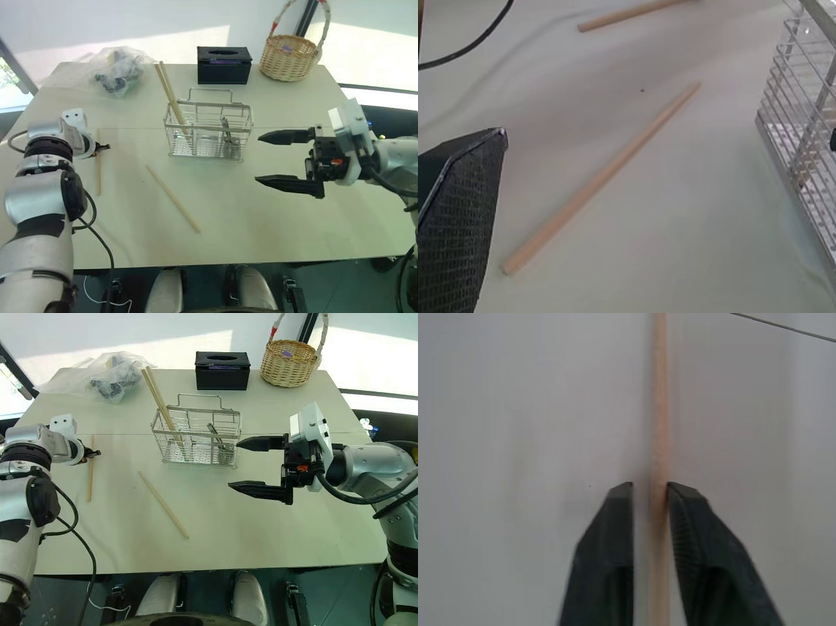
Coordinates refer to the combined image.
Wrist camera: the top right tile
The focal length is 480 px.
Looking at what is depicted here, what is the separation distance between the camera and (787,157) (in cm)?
36.1

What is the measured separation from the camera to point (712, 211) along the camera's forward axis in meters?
0.335

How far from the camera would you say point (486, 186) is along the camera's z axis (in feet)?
0.286

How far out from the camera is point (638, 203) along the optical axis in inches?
13.27

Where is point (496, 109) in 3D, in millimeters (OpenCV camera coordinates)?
(-110, -40, 394)

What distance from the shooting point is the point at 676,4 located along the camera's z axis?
512 millimetres

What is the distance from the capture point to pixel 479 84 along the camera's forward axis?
1.360ft

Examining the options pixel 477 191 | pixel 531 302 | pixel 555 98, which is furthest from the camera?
pixel 555 98

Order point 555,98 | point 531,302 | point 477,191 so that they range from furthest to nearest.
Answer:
point 555,98
point 531,302
point 477,191

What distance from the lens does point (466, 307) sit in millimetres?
77

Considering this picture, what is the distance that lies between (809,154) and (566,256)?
17.4 cm

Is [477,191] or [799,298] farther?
[799,298]

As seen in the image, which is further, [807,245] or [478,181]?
[807,245]

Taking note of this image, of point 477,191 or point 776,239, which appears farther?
point 776,239

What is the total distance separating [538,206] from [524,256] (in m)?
0.039

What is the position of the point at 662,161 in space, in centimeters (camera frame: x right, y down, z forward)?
(2.6, 0.3, 36.3)

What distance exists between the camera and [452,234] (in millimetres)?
71

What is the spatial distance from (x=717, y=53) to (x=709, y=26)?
0.044 metres

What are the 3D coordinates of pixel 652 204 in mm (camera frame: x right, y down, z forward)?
(18, 33, 338)

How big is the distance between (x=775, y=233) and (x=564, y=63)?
0.777 feet

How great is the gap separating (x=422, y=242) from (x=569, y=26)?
440 millimetres

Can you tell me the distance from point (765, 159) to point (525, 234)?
7.30 inches

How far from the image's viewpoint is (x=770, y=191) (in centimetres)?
34.8
